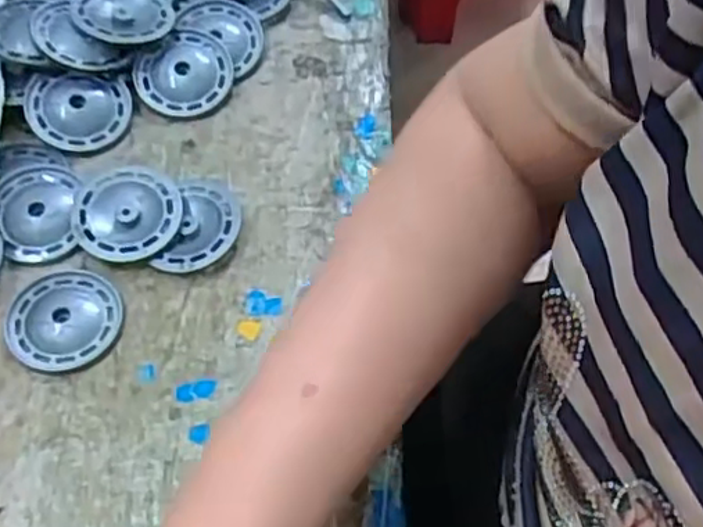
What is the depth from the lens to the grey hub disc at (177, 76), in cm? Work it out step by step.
Edge pixels: (132, 75), (234, 75)
Actual span parallel to the image plane ≈ 6.1 cm
Apparent span = 234 - 132 = 102 px
Focal length ≈ 800 px
Distance from the camera = focal length * actual span / apparent span = 800 * 6.1 / 102 = 47.8 cm
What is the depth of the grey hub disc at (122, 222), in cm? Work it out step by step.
Edge pixels: (72, 218), (183, 218)
Actual span parallel to the image plane ≈ 5.9 cm
Apparent span = 183 - 72 = 111 px
Distance from the camera = focal length * actual span / apparent span = 800 * 5.9 / 111 = 42.5 cm
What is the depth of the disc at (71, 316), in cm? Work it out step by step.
Edge pixels: (5, 321), (124, 320)
Actual span parallel to the image plane ≈ 6.0 cm
Apparent span = sqrt((124 - 5)^2 + (321 - 320)^2) = 119 px
Distance from the camera = focal length * actual span / apparent span = 800 * 6.0 / 119 = 40.3 cm
